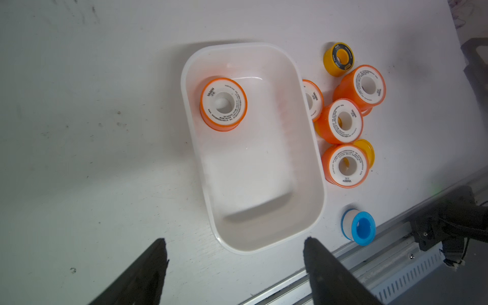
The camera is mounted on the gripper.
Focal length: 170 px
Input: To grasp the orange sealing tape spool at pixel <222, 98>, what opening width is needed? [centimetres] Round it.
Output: roughly 7 centimetres
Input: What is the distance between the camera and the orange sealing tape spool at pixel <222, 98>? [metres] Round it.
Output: 0.27 metres or so.
